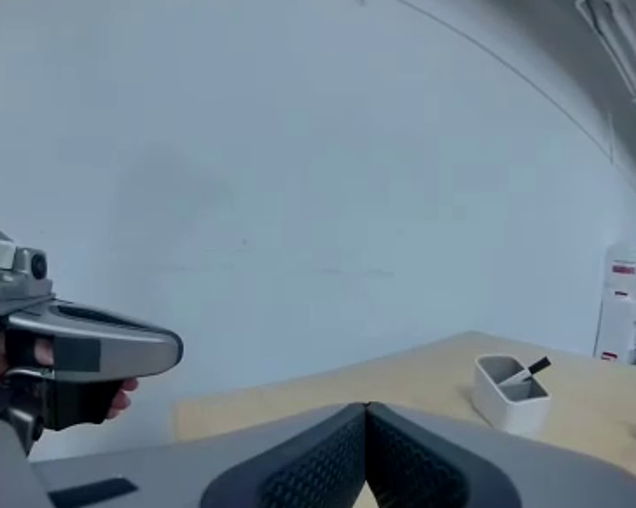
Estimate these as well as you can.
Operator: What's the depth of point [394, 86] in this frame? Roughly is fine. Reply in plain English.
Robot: Depth: 866 millimetres.
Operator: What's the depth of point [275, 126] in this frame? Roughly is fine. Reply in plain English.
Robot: Depth: 758 millimetres.
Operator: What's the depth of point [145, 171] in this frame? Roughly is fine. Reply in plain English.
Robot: Depth: 667 millimetres.
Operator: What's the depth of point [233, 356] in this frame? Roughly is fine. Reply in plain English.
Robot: Depth: 718 millimetres.
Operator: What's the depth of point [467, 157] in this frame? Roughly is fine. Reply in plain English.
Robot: Depth: 956 millimetres.
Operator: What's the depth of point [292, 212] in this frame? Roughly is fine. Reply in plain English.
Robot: Depth: 770 millimetres.
